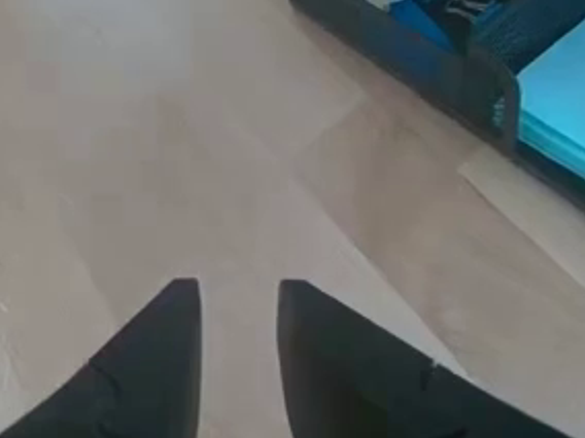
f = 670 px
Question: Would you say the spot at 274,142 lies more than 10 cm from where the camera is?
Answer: yes

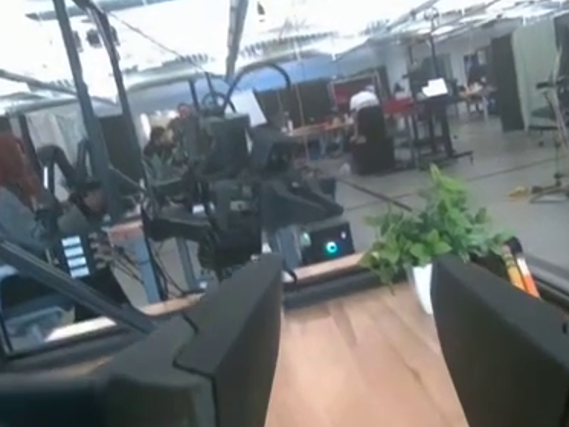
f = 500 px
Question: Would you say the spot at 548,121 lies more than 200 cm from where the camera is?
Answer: yes

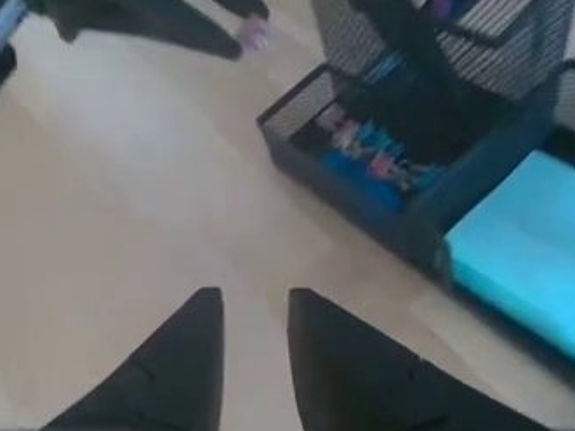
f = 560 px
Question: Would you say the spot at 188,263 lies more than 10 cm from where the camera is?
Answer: yes

